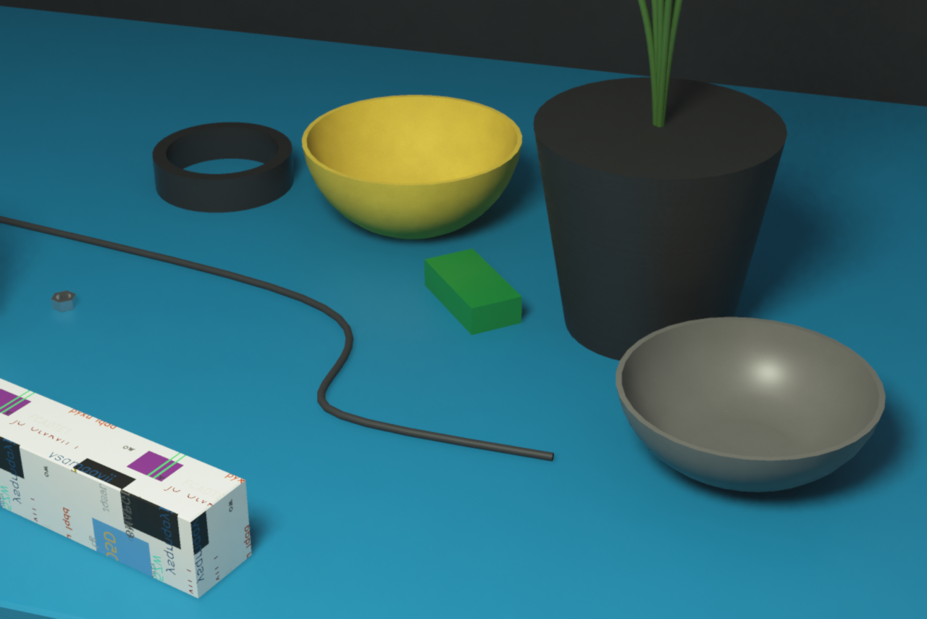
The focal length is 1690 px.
> What distance is the block at <473, 291> from the camera at? Give it in meters. A rough figure will do. Digits only.
0.99
> what is distance between the block at <473, 291> and the bowl at <749, 401>
Give it in meters. A rough figure will do. Digits only.
0.18
> Work out which of the bowl at <749, 401> and pixel <129, 167> is closer to the camera.
bowl at <749, 401>
> What's the depth to pixel <923, 59>? Give it in meters. A rough figure will do. Digits only.
1.25
> In three-dimensional space, how far apart are pixel <129, 167> and pixel <145, 567>? Give it in meters. A rough figure will do. Digits only.
0.46
> How far is pixel <506, 177> from where the picture was taken? Give it in meters. A rough figure will do. Digits only.
1.06
